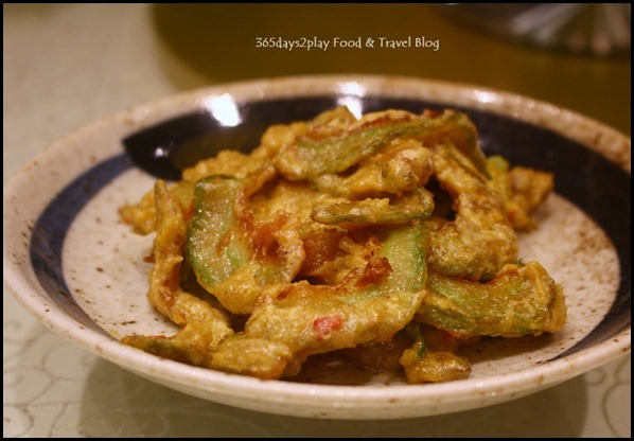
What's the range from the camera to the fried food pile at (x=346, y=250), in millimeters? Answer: 332
